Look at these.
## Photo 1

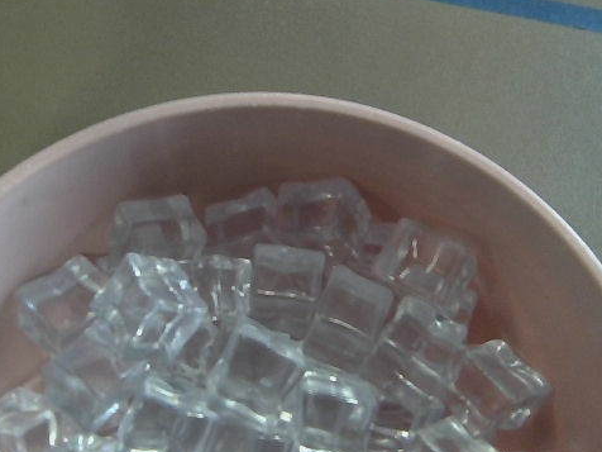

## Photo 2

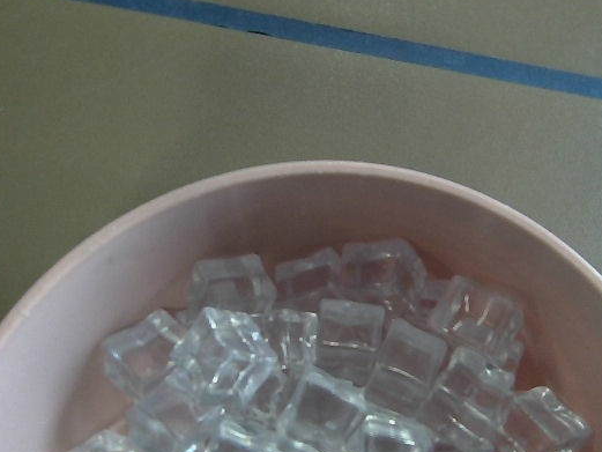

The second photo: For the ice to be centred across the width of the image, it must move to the right.
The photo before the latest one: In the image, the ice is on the left.
